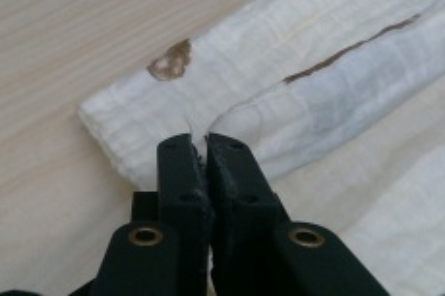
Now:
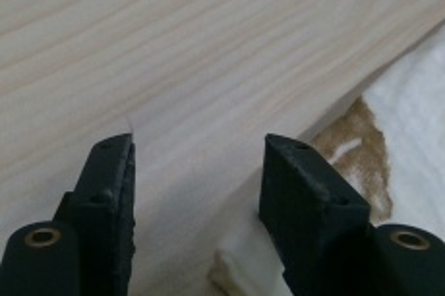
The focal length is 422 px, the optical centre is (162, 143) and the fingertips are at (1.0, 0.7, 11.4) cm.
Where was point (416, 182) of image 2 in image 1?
[211, 64]
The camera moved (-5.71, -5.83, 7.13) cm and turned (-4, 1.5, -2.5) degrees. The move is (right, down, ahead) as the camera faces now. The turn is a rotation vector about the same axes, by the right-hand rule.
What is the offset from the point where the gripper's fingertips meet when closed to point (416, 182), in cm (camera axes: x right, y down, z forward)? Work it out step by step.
In image 1: (211, 64)
Lens distortion: small
Without the rotation = (211, 64) rotated by (4, -1.5, 2.5) degrees = (205, 35)
Shift in x = 205 - 416 = -211 px
Pixels from centre = 205 - 162 = 43 px
Depth = (focal length · move right - pixels from centre · move ahead) / shift = (422 · (-5.71) - 43 · 7.13) / (-211) = (-2409.62 - 306.59) / (-211) = -2716.21 / (-211) = 12.9 cm
Right of the camera = (x - centre x) · depth / focal length = (416 - 162) · 12.9 / 422 = 7.8 cm
Down from the camera = (y - centre y) · depth / focal length = (182 - 143) · 12.9 / 422 = 1.2 cm
Offset = (right, down, depth) - fingertips = (7.8, 1.2, 12.9) - (1.0, 0.7, 11.4) = (6.8, 0.5, 1.5) cm
If I closed now, would that point be between the fingertips? no
